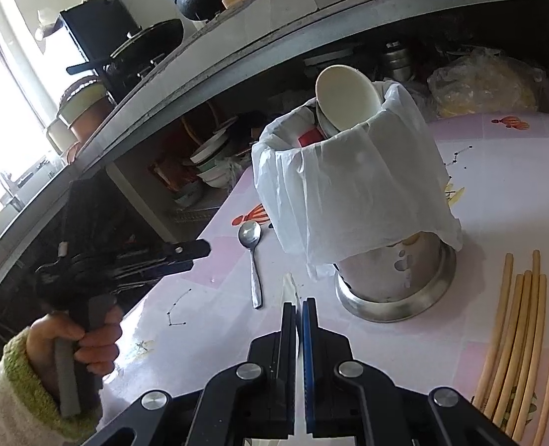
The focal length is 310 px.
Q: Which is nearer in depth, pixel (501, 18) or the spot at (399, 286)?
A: the spot at (399, 286)
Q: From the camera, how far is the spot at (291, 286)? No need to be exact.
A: ~33 centimetres
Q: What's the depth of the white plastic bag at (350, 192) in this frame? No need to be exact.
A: ~16 centimetres
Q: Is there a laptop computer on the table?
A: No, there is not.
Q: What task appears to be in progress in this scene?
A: Someone appears to be using hand-held grippers to clear or tidy items on a table.
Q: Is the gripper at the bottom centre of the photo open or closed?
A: The gripper appears to be closed or very nearly closed.
